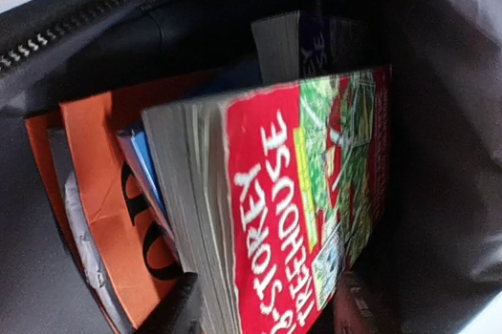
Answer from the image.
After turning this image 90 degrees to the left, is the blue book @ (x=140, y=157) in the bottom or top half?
Bottom.
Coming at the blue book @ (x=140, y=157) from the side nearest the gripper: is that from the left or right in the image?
Right.
